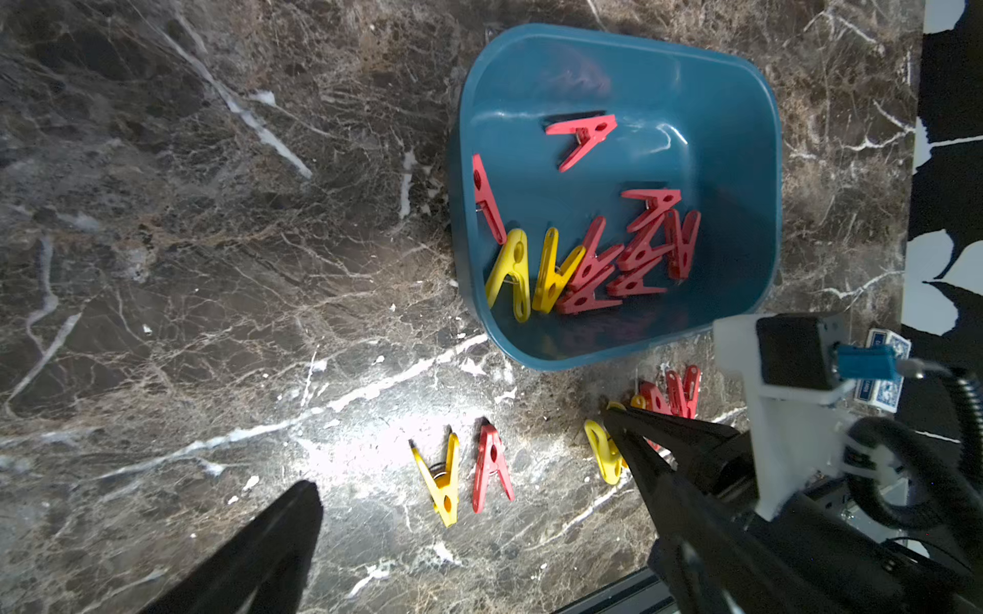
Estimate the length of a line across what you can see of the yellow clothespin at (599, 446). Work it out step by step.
Real size ≈ 5.4 cm
Opposite edges: (585, 421), (619, 479)
Size in pixels = √((619 − 585)² + (479 − 421)²) = 67 px
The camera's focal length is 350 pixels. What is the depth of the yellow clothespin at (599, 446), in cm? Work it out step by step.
Distance = focal length × real size ÷ size in pixels = 350 × 5.4 ÷ 67 = 28.2 cm
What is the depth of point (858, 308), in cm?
43.5
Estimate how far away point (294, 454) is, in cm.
20.1
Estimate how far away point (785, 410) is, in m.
0.166
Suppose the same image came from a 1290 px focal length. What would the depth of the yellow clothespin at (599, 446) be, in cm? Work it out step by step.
Distance = focal length × real size ÷ size in pixels = 1290 × 5.4 ÷ 67 = 104.0 cm
